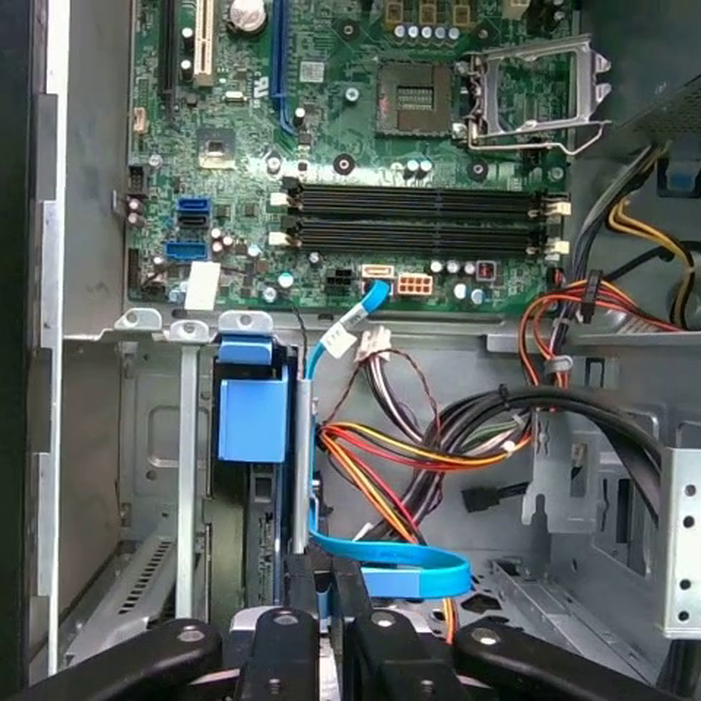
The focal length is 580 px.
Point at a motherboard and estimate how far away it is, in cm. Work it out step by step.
Pixel: (307, 154)
Edge pixels: (129, 156), (565, 156)
Apparent size = 565 - 129 = 436 px
Physical size ≈ 24.2 cm
Distance from the camera = focal length × physical size / apparent size = 580 × 24.2 / 436 = 32.2 cm
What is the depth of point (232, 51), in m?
0.32
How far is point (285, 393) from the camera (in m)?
0.18
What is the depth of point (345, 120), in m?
0.32
